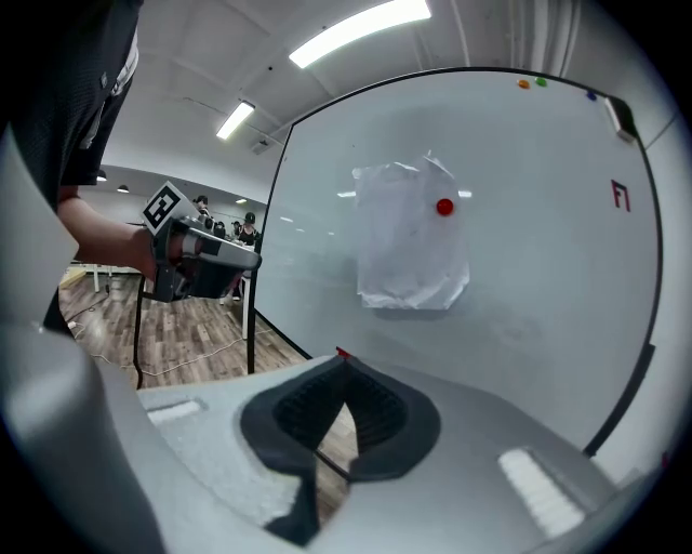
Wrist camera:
Which is the more distant of the surface at [222, 301] and the surface at [212, 331]? That's the surface at [222, 301].
Which is the more distant of the surface at [241, 157] and the surface at [408, 308]? That's the surface at [241, 157].
Which is the more distant of the surface at [456, 192] and the surface at [238, 361]? That's the surface at [238, 361].
Give me the depth of the surface at [203, 238]. The camera is 0.16 m from the surface at [203, 238].
